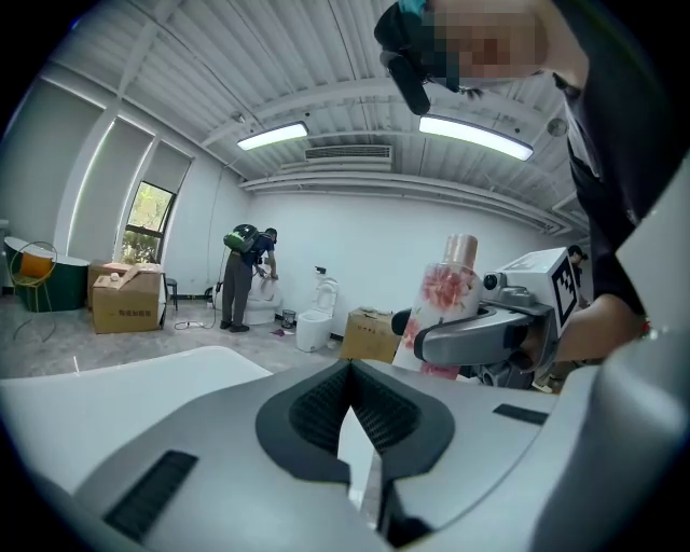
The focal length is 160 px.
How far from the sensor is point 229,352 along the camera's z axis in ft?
1.937

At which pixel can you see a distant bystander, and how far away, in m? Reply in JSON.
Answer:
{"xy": [240, 275], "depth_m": 1.832}

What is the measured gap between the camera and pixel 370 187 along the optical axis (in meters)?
2.565

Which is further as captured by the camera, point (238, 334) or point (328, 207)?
point (328, 207)

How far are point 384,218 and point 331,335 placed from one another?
2140 millimetres

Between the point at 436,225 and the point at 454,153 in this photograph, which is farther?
the point at 436,225

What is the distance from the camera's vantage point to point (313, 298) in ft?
8.139

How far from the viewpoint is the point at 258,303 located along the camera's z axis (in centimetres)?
236.8

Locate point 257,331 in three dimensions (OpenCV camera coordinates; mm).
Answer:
(-1326, 811, 2148)

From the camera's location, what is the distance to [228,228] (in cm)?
298.4

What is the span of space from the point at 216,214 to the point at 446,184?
13.500 feet

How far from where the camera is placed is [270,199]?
10.365ft

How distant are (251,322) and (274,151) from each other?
2927mm

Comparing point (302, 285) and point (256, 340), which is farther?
point (302, 285)

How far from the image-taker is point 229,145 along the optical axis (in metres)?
2.075

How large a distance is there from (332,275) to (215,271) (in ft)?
8.319

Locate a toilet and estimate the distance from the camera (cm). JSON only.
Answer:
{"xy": [316, 323], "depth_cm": 195.8}

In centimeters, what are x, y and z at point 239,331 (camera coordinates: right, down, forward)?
(-148.0, 76.0, 194.4)

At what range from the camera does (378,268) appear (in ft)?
8.299
